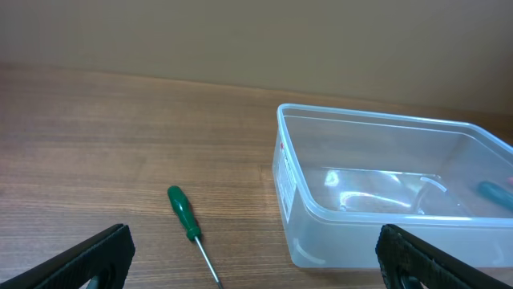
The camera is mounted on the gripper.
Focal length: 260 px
Prompt: Give the distance from the end effector fingertips to the container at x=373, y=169. (Unit: centimeters)
Response: about 35.6 cm

Prompt: What is the depth gap between the gripper fingertips and the green screwdriver, along the approach direction only? (Unit: centimeters)
Response: about 15.6 cm

Prompt: The green screwdriver: left or right of the hand?
Response: left

